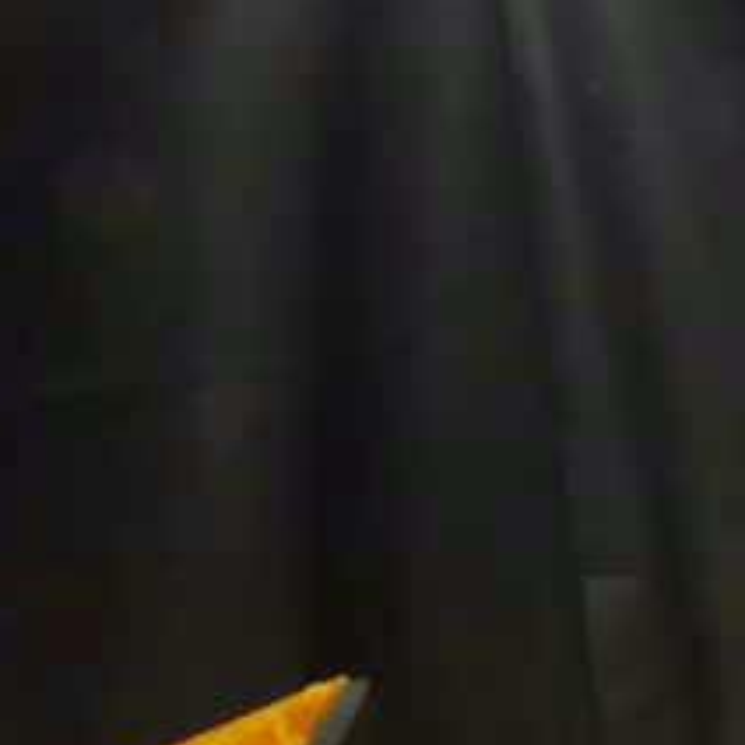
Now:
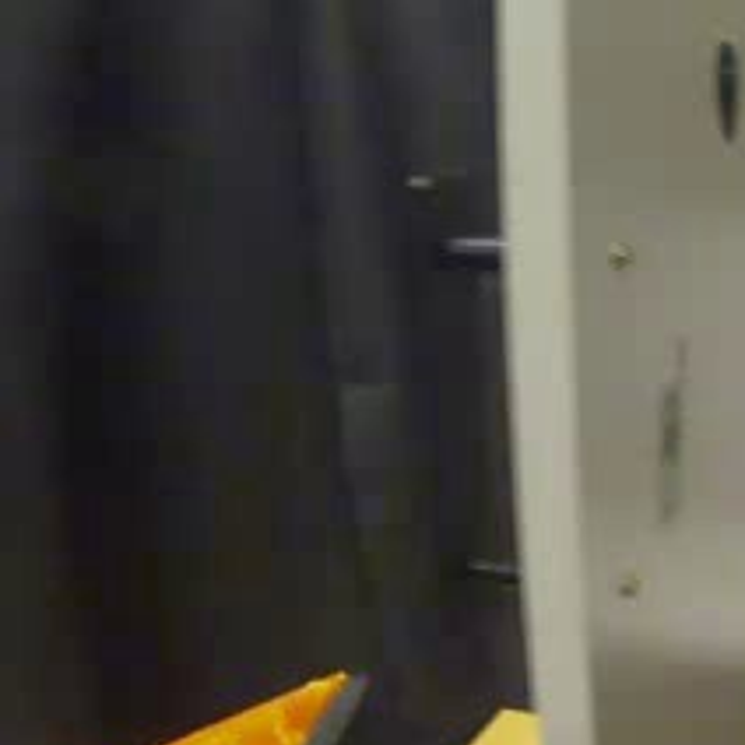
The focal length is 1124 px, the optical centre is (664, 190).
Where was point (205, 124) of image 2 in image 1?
[442, 309]
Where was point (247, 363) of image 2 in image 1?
[491, 554]
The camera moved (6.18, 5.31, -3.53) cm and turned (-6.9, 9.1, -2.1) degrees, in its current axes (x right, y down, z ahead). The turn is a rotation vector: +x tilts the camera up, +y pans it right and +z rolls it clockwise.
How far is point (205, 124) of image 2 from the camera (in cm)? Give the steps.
Match in image 1: (442, 309)
Lens distortion: too large to triangulate
Estimated depth ~ 82.5 cm
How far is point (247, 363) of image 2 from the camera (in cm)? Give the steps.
Match in image 1: (491, 554)
Lens distortion: too large to triangulate
Estimated depth ~ 84.8 cm
